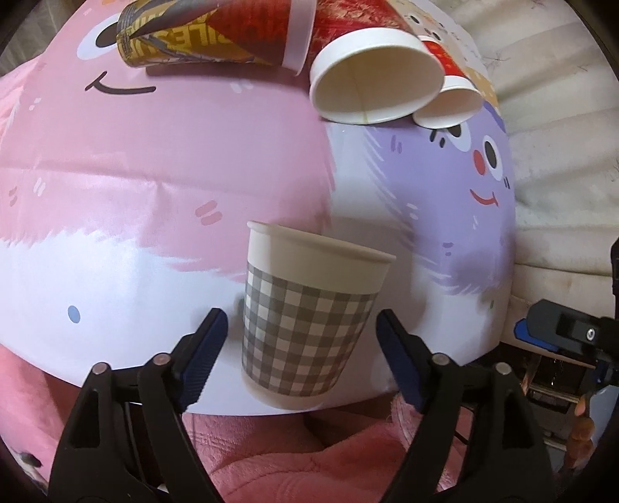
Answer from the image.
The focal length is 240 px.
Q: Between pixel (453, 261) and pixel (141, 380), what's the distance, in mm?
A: A string stretched from pixel (453, 261) to pixel (141, 380) would measure 258 mm.
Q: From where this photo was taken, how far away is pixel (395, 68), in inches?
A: The estimated depth of pixel (395, 68) from the camera is 4.1 in.
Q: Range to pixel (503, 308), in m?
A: The estimated depth of pixel (503, 308) from the camera is 0.264 m.
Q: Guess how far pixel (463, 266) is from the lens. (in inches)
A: The range from the camera to pixel (463, 266) is 8.4 in.
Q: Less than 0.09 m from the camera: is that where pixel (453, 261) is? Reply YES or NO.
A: NO
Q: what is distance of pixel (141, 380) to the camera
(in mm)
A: From the lens, pixel (141, 380) is about 57 mm away.
